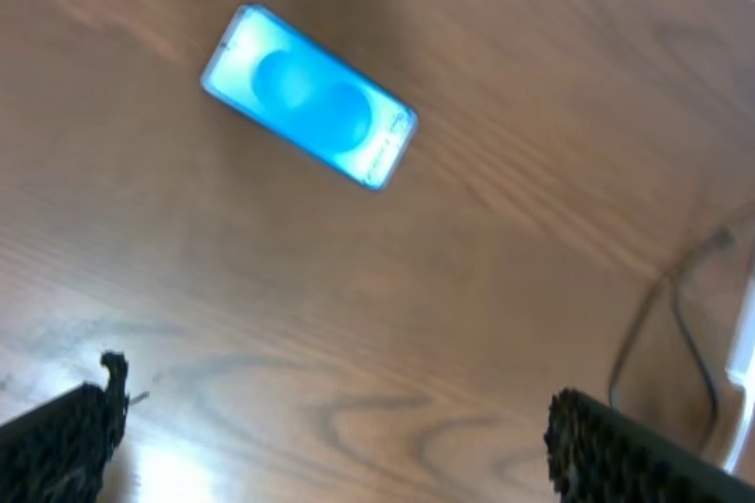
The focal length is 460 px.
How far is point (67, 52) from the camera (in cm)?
30.3
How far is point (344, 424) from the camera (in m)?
0.38
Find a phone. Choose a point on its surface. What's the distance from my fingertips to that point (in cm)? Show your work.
Where the fingertips would meet: pixel (330, 412), depth ≈ 9.5 cm
Phone: pixel (273, 76), depth ≈ 34.0 cm
Forward = object depth - fingertip depth = 34.0 - 9.5 = 24.5 cm
Right of the fingertips ≈ -4.5 cm
Down from the fingertips ≈ -16.6 cm
Straight-line distance = √(forward² + right² + down²) = √(24.5² + (-4.5)² + (-16.6)²) = 29.9 cm
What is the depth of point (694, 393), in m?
0.51
